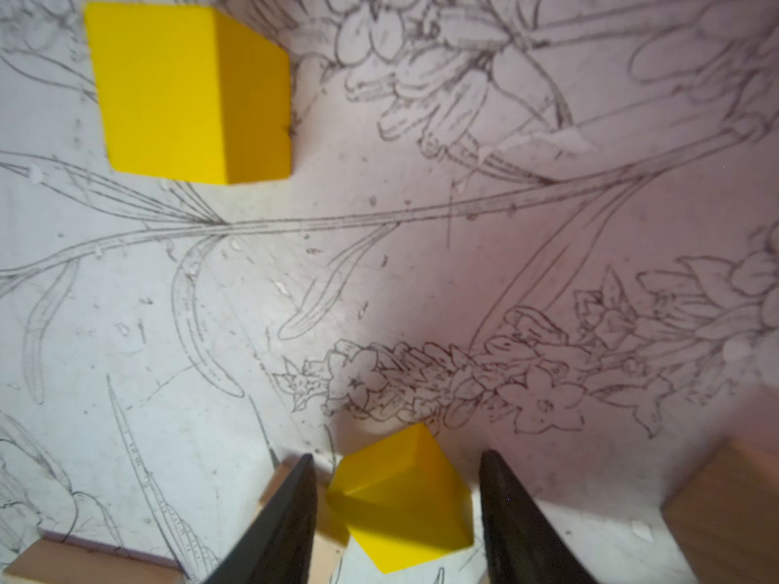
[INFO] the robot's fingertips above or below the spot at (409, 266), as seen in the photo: below
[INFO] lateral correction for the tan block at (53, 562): left
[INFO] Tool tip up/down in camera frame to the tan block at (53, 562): down
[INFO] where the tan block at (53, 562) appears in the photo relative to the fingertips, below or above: below
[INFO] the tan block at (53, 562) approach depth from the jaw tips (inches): 0.5
